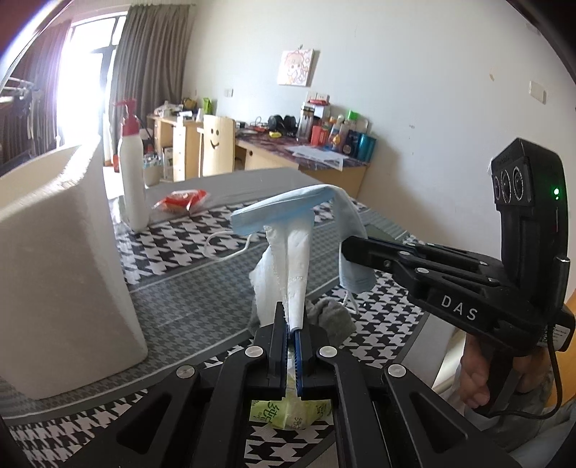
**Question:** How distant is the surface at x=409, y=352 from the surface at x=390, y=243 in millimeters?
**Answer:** 149mm

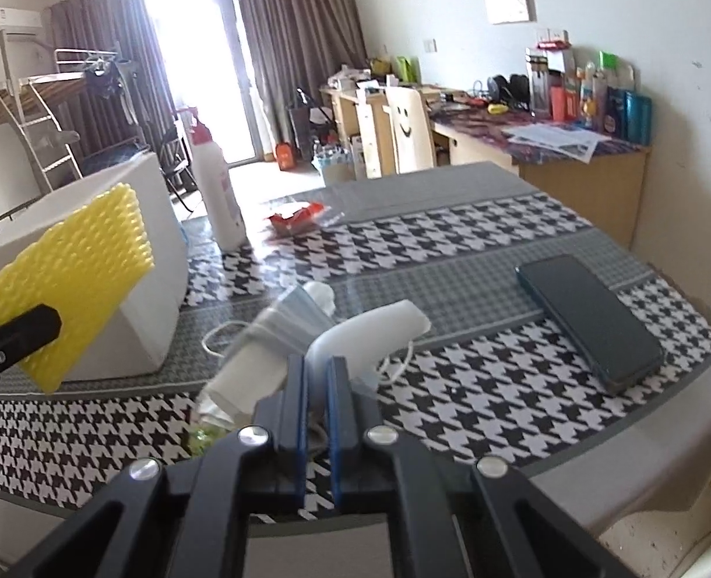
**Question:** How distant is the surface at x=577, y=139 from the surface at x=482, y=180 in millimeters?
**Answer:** 444mm

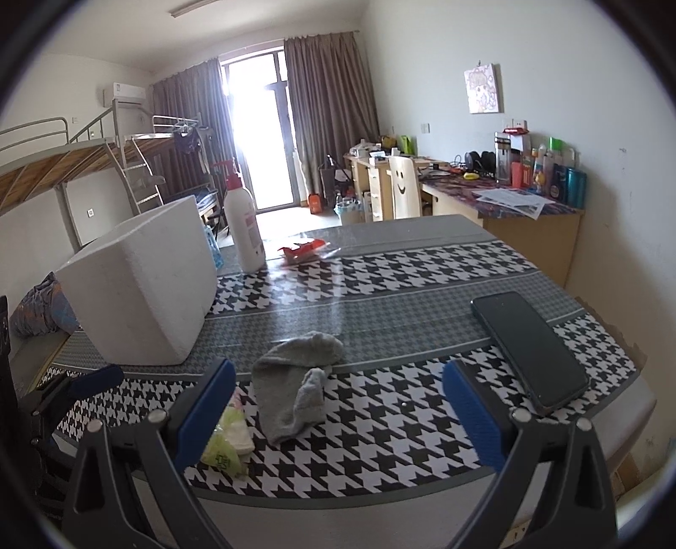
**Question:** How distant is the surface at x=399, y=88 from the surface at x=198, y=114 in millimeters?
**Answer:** 2787mm

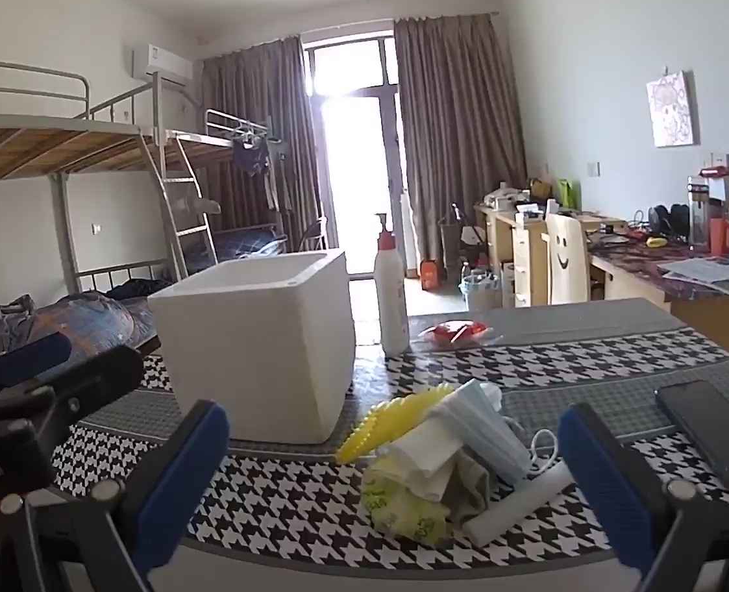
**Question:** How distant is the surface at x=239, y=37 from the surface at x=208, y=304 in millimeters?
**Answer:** 4549mm

